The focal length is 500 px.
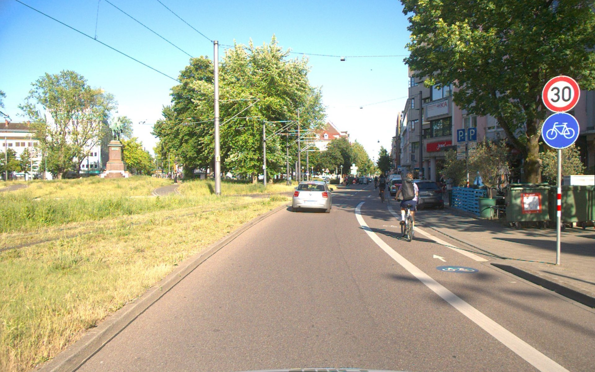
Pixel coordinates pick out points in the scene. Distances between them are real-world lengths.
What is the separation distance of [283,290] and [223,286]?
0.88 meters

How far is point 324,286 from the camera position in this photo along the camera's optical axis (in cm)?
726

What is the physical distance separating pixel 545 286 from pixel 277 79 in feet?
154

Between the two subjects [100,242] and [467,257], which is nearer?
[467,257]

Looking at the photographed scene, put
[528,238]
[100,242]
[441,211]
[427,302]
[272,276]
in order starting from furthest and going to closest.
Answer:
[441,211], [528,238], [100,242], [272,276], [427,302]

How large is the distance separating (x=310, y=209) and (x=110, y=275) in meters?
18.3

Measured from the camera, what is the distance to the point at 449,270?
8.88m

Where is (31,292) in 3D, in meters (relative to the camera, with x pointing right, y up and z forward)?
(-3.29, -1.27, 6.08)

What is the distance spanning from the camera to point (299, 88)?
182ft

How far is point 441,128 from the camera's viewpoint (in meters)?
57.5

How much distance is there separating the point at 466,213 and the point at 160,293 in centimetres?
1736

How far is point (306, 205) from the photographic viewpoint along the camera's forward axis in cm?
2210

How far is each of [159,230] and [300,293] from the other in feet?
25.1

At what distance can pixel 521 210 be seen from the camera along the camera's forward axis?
15567mm

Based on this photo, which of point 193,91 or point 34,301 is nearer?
point 34,301

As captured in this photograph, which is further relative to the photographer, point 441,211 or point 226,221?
point 441,211

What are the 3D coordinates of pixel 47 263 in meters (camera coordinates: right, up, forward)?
(-4.39, -1.32, 8.63)

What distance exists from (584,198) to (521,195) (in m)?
2.04

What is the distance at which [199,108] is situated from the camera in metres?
55.2

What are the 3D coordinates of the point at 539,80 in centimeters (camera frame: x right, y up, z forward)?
(846, 349, 1785)

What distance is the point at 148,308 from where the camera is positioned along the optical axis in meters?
5.85

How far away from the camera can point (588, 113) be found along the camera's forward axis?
28331mm

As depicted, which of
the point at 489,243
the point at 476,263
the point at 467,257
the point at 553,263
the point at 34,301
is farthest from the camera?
the point at 489,243
